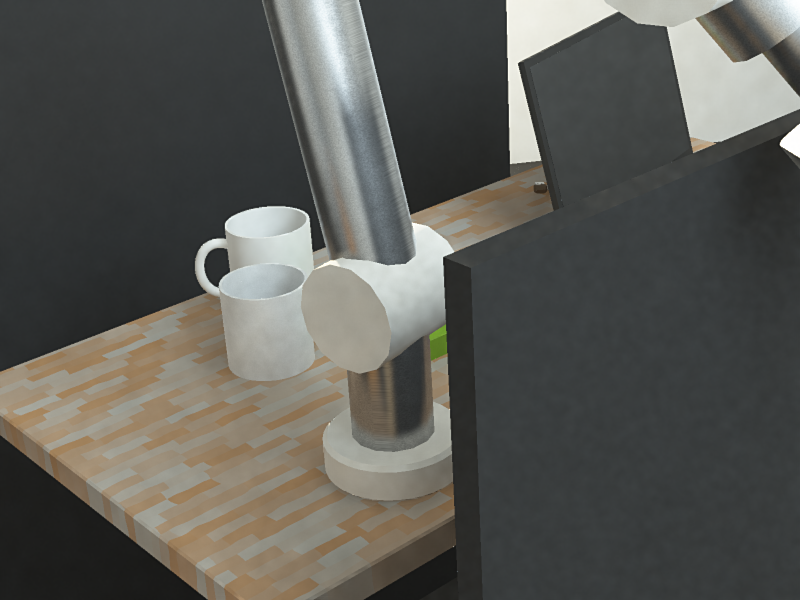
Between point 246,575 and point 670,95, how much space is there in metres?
0.981

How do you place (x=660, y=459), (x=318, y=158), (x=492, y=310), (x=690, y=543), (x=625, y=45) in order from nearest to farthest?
1. (x=492, y=310)
2. (x=660, y=459)
3. (x=690, y=543)
4. (x=318, y=158)
5. (x=625, y=45)

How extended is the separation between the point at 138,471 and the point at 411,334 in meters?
0.292

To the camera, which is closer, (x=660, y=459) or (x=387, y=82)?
(x=660, y=459)

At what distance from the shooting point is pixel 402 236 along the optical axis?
105.1cm

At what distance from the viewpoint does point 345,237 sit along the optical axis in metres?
1.042

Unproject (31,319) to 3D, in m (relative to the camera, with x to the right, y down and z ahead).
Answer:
(-0.466, 0.025, 1.693)

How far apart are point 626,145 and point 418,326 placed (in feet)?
2.222

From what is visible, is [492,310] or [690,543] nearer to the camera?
[492,310]

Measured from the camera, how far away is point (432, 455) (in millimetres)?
1103

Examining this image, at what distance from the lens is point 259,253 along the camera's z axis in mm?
1389

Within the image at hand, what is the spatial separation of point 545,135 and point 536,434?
0.819 meters

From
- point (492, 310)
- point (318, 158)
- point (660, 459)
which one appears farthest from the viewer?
point (318, 158)

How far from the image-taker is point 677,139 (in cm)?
175.6

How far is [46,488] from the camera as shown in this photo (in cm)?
178.3

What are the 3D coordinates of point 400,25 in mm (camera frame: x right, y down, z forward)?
(1, -401, 1959)

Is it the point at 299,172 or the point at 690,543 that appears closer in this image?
the point at 690,543

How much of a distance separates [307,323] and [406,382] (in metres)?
0.093

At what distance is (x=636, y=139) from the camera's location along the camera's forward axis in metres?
1.667

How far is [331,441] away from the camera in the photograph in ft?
3.713

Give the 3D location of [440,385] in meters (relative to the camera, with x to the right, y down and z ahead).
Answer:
(0.039, 0.082, 1.280)

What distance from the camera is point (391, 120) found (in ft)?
6.569

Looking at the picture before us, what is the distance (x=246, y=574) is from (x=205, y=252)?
0.475m
